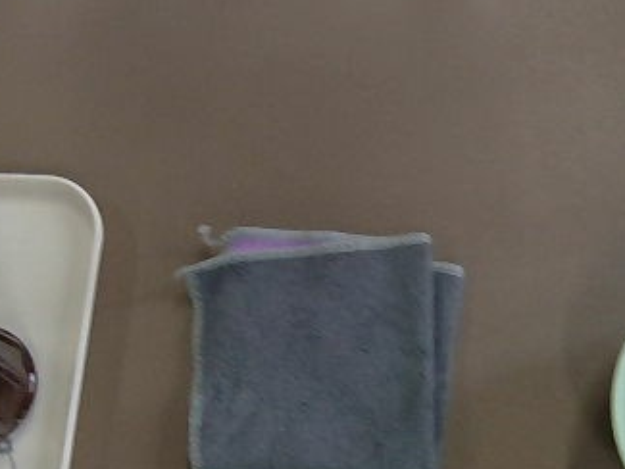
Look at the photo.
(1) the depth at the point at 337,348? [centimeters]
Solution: Close to 44.0 centimeters.
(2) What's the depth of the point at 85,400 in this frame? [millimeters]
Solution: 457 millimeters or so.
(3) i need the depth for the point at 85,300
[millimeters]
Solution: Estimated at 465 millimeters.
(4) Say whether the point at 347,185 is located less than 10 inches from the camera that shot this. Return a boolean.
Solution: false
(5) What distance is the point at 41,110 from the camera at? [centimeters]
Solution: It's roughly 50.7 centimeters from the lens.
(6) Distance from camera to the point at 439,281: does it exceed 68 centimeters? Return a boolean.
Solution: false
